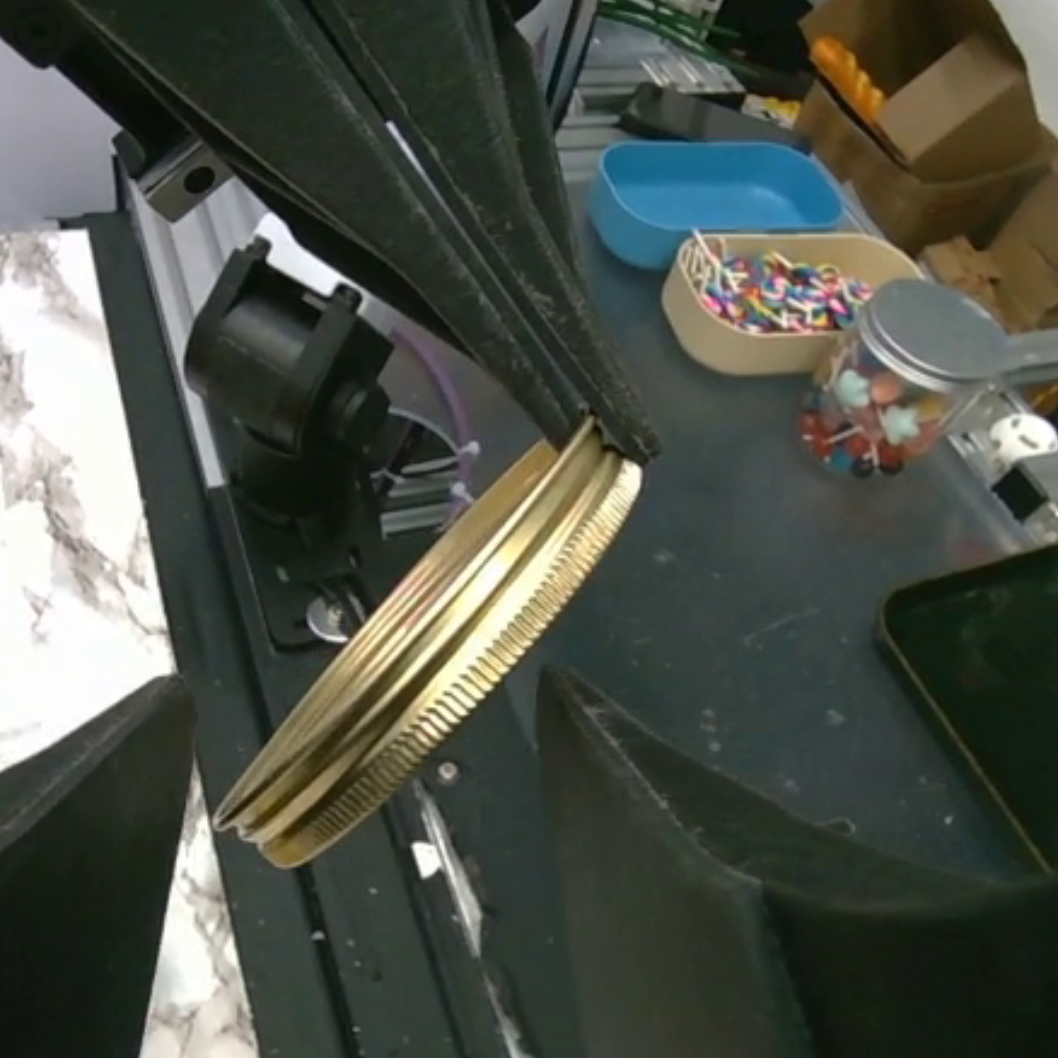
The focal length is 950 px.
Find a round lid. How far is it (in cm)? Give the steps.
Location: (933, 334)
Opposite edges: (880, 290), (986, 378)
Apparent size = √((986 − 880)² + (378 − 290)²) = 138 px
Actual size ≈ 7.9 cm
Depth = focal length × actual size ÷ apparent size = 950 × 7.9 ÷ 138 = 54.4 cm
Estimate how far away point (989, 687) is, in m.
0.537
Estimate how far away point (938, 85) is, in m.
1.904
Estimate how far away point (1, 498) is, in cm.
50.2
